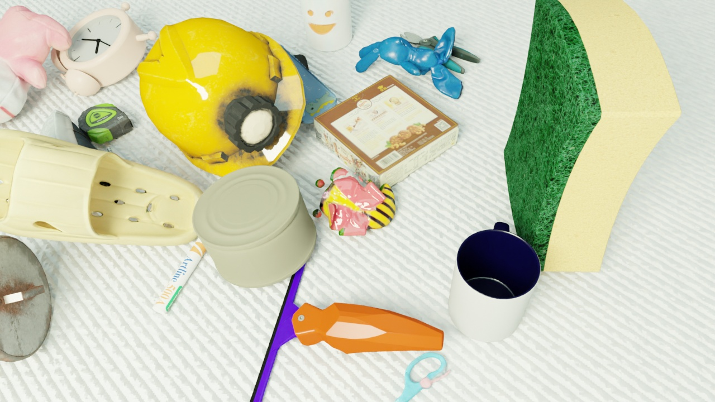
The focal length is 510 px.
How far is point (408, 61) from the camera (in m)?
0.759
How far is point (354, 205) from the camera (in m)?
0.608
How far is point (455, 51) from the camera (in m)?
0.828
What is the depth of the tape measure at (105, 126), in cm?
76.3
